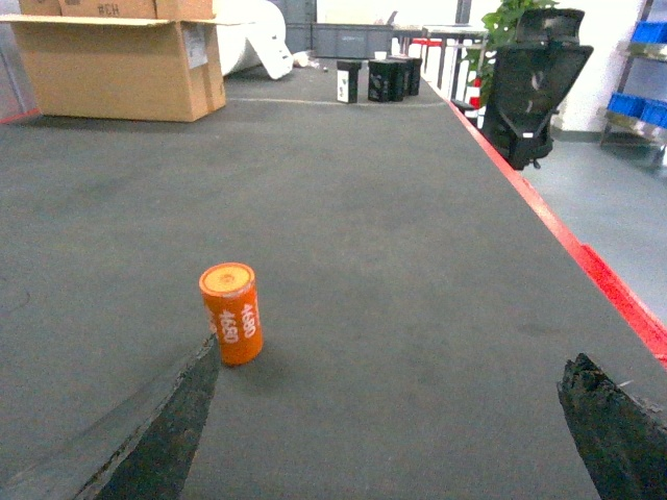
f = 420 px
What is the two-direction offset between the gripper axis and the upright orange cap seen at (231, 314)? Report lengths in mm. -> 102 millimeters to the left, then 141 millimeters down
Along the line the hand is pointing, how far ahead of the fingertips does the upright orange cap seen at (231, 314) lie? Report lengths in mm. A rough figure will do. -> 197 millimeters
